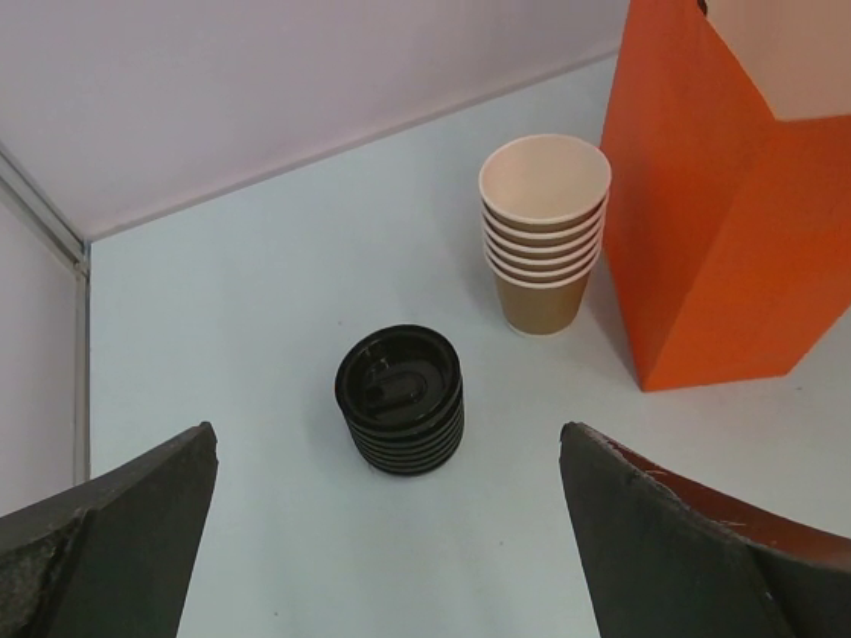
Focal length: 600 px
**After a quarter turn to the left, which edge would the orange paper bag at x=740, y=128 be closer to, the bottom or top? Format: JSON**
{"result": "top"}

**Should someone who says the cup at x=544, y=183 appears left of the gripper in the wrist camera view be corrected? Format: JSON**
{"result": "yes"}

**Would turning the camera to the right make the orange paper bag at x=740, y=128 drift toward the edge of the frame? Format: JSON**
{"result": "no"}

